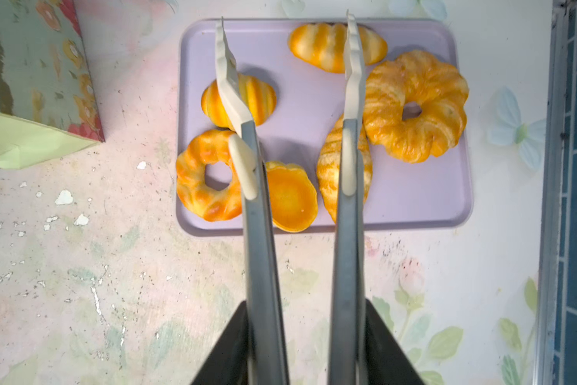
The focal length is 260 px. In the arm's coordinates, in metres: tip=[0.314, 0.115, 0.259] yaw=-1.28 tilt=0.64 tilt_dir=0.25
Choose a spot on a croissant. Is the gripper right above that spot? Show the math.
Croissant: pixel (316, 40)
Spot straight below the gripper: (293, 240)
Gap right in the picture ≈ 0.031 m
Gap up in the picture ≈ 0.235 m
Picture right, in the arm's axes = (cos(yaw), sin(yaw)) = (cos(-1.28), sin(-1.28)) = (0.287, -0.958)
Picture up, in the arm's axes = (-sin(yaw), cos(yaw)) = (0.958, 0.287)
Move = gap right × picture right + gap up × picture up = 0.031 × (0.287, -0.958) + 0.235 × (0.958, 0.287) = (0.234, 0.038) m
Goal = tip + move = (0.314, 0.115) + (0.234, 0.038) = (0.548, 0.153) m
Length of the move = √(0.234² + 0.038²) = 0.237 m
Lined up (within 0.02 m)? 0.237 ≥ 0.02, so no
